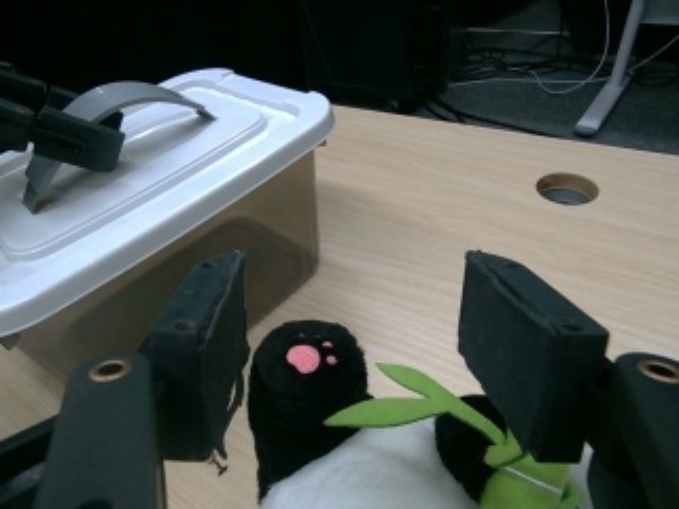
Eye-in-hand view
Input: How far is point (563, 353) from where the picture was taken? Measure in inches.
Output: 2.8 inches
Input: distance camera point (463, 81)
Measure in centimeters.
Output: 207.9 centimeters
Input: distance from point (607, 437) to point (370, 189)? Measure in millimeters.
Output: 391 millimeters
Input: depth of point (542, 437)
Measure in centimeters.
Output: 7.7 centimeters
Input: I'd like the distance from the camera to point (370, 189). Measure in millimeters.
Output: 450 millimeters
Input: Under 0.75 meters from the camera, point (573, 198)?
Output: yes
